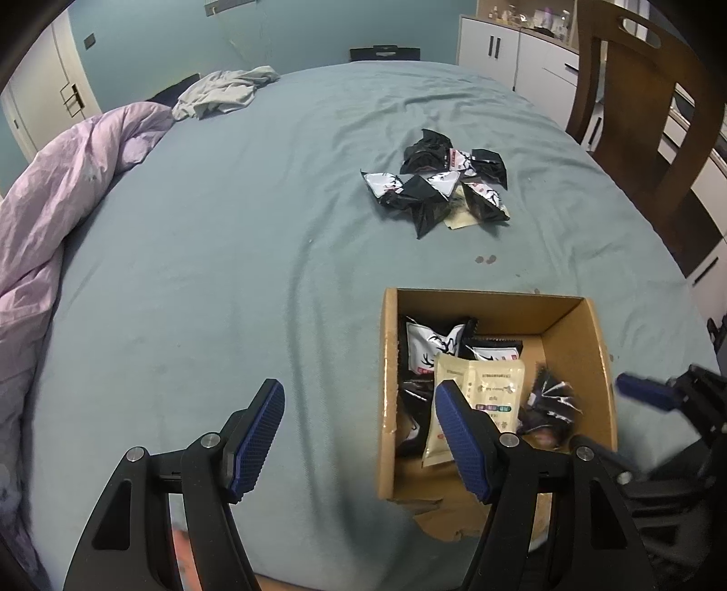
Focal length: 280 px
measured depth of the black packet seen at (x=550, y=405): 0.179 metres
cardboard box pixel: (x=591, y=346)
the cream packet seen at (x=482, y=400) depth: 0.172 metres
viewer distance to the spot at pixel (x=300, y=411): 0.214 metres
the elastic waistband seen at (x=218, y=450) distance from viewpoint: no elastic waistband in this image
